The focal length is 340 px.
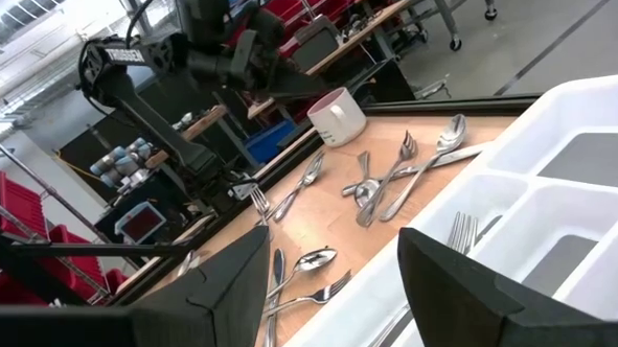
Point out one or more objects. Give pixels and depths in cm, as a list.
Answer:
- white mug [336,118]: 66.1 cm

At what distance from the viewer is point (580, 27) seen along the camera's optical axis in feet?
8.325

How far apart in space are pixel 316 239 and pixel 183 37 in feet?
1.129

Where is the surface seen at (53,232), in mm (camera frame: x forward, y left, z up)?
(1664, 1290, -298)

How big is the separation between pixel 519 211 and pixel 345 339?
162 mm

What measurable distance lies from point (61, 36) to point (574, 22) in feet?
16.772

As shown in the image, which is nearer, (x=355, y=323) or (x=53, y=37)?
(x=355, y=323)

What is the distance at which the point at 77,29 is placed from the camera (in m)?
3.930

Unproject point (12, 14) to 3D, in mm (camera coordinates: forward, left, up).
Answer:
(3479, 3092, 1659)

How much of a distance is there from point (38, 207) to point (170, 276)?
4.860ft

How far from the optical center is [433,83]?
11.478 feet

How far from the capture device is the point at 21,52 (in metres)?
3.775

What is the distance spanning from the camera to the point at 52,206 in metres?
2.928

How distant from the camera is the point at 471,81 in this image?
9.788 ft

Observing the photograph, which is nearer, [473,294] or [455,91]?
[473,294]

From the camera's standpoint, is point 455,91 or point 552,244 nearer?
point 552,244

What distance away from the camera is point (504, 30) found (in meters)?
3.443

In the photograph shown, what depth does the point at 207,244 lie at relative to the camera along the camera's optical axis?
721 millimetres
